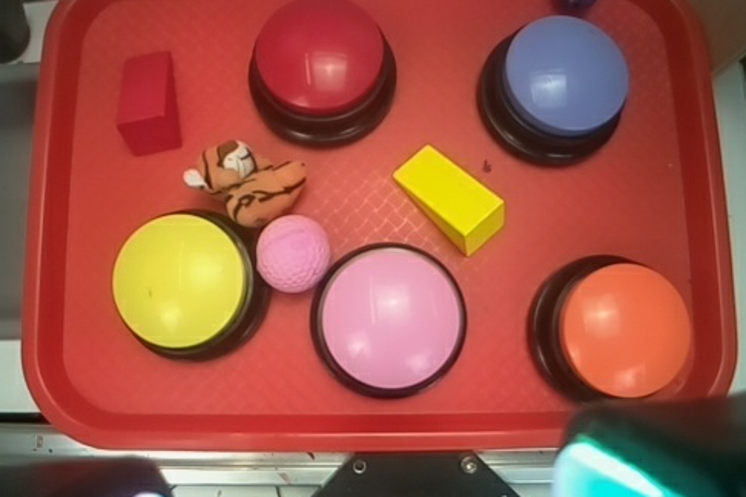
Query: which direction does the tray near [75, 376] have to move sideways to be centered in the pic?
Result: Right.
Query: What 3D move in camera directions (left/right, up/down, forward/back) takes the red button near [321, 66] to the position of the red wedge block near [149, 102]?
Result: Left: 0.099 m / down: 0.014 m / forward: 0.010 m.
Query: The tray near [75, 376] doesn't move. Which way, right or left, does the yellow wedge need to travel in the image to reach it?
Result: Left.
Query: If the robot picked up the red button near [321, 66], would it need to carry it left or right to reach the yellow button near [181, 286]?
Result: Left.
